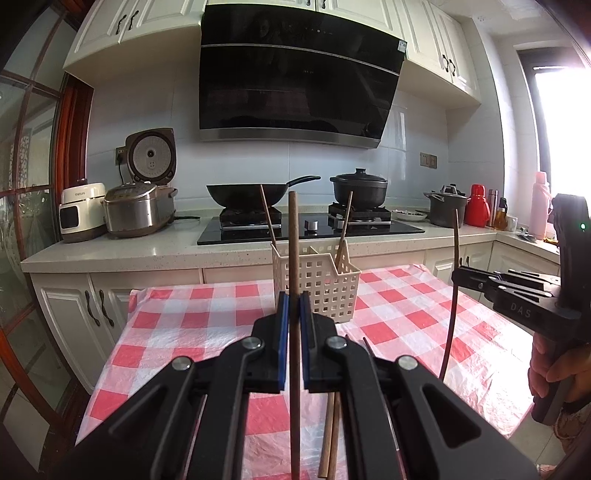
Along the optical axis, the surface at [429, 291] is offset behind the white lattice basket at [329, 284] by 137 mm.
The z-distance from the camera to the brown chopstick at [293, 236] is 153 mm.
Relative to the camera, the wok at [240, 194] is deeper than the surface at [344, 352] by 644 mm.
From the lens, the black pot at [358, 190] is about 831 mm away.
Measured from the camera, the grey pot at [445, 209] is 880 mm away.
